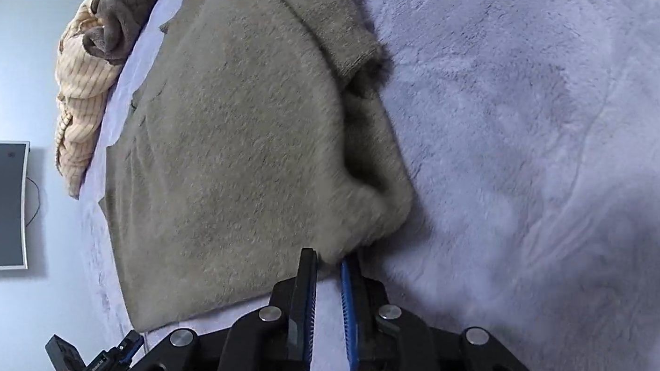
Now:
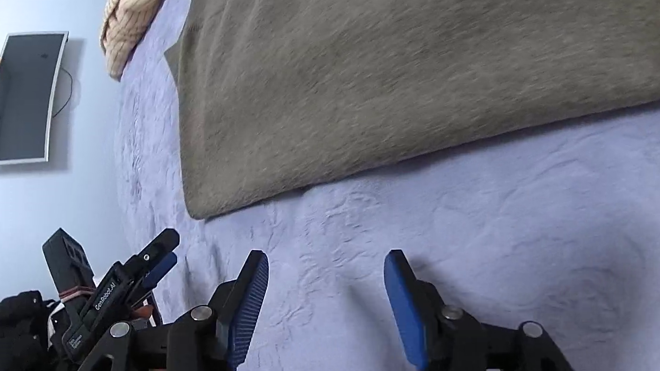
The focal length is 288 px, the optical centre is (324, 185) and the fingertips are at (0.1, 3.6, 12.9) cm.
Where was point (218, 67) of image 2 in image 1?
[125, 233]
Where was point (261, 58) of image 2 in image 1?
[141, 236]
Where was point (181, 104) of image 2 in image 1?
[114, 251]
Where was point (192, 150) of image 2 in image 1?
[127, 286]
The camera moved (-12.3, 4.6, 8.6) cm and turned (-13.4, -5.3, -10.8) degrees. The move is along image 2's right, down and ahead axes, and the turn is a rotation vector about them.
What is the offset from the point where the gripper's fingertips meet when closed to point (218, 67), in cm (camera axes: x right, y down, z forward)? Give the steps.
Same point in image 1: (125, 233)
Lens distortion: too large to triangulate
Estimated depth ≈ 22.2 cm
Right of the camera ≈ -9.2 cm
Down from the camera ≈ -10.1 cm
Offset = (right, down, depth) - fingertips = (-9.2, -10.1, 22.2) - (0.1, 3.6, 12.9) = (-9.3, -13.7, 9.3) cm
Between the fingers? no
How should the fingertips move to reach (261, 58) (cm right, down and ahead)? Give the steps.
Same point in image 1: (141, 236)
Lens distortion: too large to triangulate
Estimated depth ≈ 17.8 cm
Right of the camera ≈ -4.3 cm
Down from the camera ≈ -8.6 cm
Offset = (right, down, depth) - fingertips = (-4.3, -8.6, 17.8) - (0.1, 3.6, 12.9) = (-4.4, -12.2, 4.9) cm
Between the fingers? no
